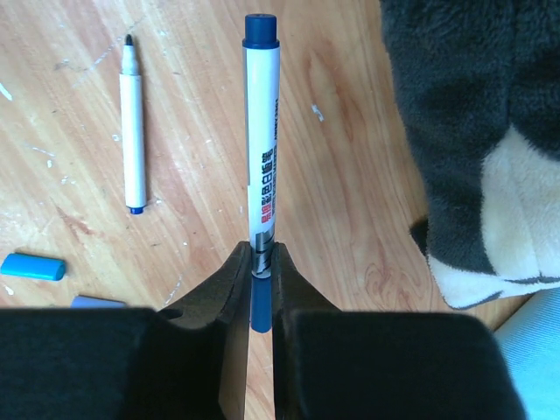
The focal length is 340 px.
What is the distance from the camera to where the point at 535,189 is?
10.1 cm

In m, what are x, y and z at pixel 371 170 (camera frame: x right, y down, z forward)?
(0.051, -0.020, 0.183)

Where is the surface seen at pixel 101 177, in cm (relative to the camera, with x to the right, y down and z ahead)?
(-9.5, -1.6, 18.2)

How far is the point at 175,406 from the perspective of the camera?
4.2cm

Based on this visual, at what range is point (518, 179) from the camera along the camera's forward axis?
10.3 centimetres

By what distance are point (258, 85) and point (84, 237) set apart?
0.513 ft

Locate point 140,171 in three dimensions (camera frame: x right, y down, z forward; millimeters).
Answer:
(-70, -19, 175)

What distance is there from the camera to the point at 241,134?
0.174 meters

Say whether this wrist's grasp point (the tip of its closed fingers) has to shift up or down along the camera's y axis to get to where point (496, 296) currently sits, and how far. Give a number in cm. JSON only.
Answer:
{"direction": "down", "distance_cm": 2.4}

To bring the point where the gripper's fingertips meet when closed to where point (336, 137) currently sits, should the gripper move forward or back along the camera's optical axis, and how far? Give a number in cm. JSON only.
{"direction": "forward", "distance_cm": 2.6}

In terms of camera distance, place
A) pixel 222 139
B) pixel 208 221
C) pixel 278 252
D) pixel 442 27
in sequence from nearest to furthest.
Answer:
pixel 442 27, pixel 278 252, pixel 222 139, pixel 208 221

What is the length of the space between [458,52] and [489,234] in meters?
0.071

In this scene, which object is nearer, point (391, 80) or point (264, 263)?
point (264, 263)

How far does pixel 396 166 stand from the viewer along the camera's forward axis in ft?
0.598

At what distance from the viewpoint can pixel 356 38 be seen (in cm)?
15.5

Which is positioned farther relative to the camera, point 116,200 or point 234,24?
point 116,200

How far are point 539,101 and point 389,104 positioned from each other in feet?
0.289

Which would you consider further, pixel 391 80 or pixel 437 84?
pixel 391 80

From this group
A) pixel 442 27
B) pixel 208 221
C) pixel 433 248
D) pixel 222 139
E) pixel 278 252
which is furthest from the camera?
pixel 208 221

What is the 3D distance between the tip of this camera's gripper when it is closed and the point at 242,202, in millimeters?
48

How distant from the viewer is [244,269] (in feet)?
0.367

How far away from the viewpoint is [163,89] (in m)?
0.164

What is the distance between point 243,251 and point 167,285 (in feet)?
0.343

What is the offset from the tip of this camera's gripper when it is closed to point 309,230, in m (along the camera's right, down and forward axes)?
(0.025, -0.006, 0.049)

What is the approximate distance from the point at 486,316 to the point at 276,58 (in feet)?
0.742

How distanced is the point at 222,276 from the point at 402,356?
0.257 feet

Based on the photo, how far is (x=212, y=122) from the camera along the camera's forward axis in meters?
0.171
